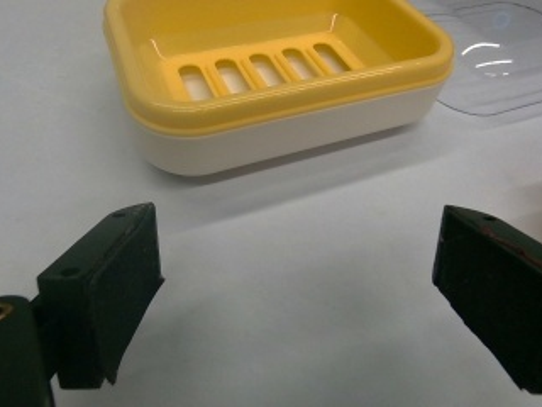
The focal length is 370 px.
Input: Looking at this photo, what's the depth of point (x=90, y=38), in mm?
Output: 196 millimeters
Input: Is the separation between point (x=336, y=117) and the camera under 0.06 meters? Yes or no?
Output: no
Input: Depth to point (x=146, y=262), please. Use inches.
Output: 3.3 inches
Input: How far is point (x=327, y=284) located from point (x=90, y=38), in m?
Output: 0.181 meters
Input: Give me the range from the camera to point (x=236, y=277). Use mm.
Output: 119 millimeters
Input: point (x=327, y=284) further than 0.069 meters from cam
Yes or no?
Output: yes
